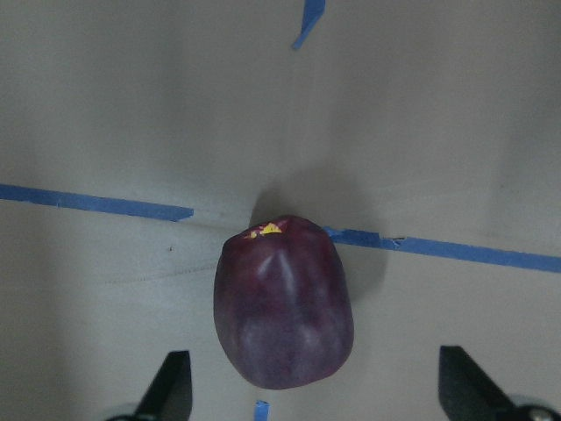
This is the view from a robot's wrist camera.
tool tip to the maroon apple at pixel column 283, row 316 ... 3.6 centimetres
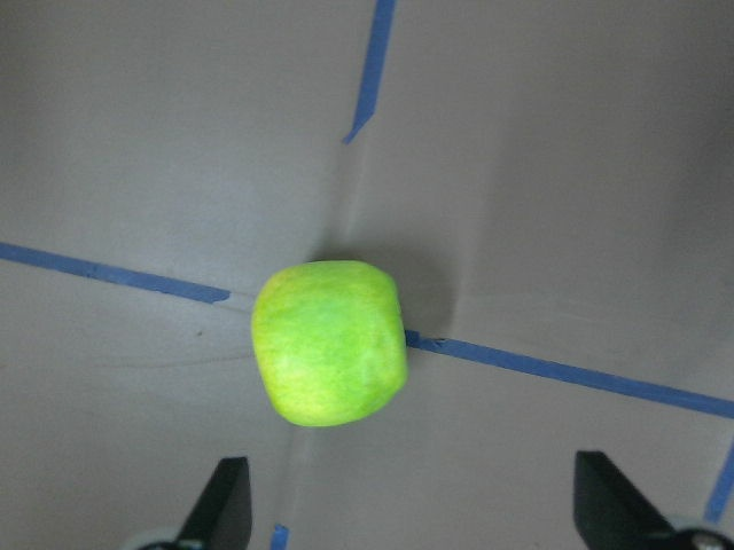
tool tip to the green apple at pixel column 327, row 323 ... 9.1 centimetres
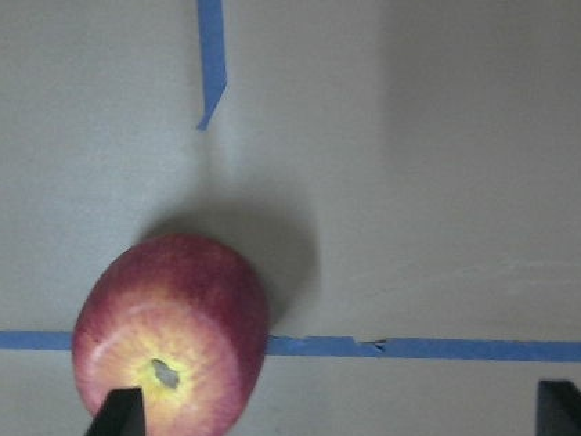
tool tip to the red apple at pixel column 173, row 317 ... 8.4 centimetres
